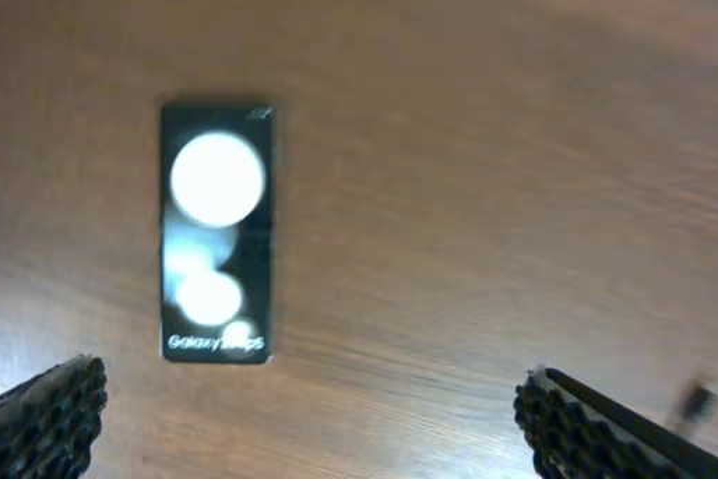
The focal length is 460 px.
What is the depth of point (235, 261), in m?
0.295
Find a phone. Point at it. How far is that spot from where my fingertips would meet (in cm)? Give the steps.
Where the fingertips would meet: at (317, 388), depth ≈ 9.5 cm
Phone: at (217, 131), depth ≈ 28.7 cm
Ahead = object depth - fingertip depth = 28.7 - 9.5 = 19.2 cm
Right of the fingertips ≈ -6.5 cm
Down from the fingertips ≈ -9.5 cm
Straight-line distance = √(ahead² + right² + down²) = √(19.2² + (-6.5)² + (-9.5)²) = 22.4 cm
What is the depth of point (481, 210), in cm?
30.4
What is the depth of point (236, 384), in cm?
30.6
